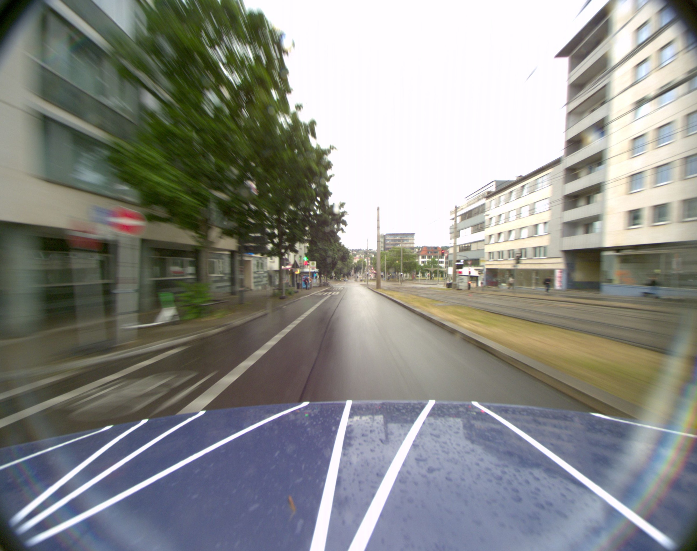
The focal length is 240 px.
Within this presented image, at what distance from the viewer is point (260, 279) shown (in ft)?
88.4

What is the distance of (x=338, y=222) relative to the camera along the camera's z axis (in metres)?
18.2

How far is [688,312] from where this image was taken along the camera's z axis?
252cm

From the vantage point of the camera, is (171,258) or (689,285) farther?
(171,258)

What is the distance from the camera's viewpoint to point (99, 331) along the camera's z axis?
7604 mm

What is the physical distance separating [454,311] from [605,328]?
424 cm

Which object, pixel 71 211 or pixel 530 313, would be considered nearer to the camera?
pixel 71 211

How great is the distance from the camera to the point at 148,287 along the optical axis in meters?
9.99

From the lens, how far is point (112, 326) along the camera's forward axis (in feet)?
26.7

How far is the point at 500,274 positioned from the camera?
4109 centimetres

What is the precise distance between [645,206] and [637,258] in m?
5.29

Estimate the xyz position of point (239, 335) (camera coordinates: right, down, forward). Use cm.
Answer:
(-341, 177, 759)

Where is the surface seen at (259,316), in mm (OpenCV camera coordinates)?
(-3809, 1599, 10321)

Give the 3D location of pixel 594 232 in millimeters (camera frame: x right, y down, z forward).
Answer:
(25368, -4707, 25323)

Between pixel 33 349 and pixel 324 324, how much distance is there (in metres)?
7.30

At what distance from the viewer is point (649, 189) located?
1797 cm

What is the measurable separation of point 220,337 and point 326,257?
33.8 metres

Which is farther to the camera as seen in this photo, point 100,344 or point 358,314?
point 358,314

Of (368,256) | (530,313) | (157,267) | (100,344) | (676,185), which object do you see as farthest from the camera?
(368,256)

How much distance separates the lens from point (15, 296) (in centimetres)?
620

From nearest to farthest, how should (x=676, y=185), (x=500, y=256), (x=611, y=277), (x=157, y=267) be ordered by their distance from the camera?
1. (x=157, y=267)
2. (x=676, y=185)
3. (x=611, y=277)
4. (x=500, y=256)

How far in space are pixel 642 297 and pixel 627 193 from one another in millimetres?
8256

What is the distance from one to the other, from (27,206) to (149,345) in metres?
4.82
